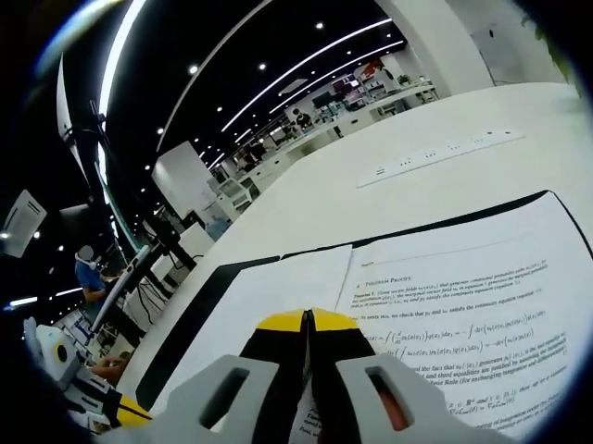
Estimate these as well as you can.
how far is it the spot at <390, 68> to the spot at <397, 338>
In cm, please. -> My estimate is 728 centimeters.
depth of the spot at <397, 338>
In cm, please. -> Close to 9 centimeters.
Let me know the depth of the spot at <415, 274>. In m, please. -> The depth is 0.12 meters.
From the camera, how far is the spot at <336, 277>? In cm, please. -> 16 centimeters, roughly.
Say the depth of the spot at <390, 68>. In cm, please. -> About 435 centimeters.
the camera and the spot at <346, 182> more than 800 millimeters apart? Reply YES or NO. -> NO.
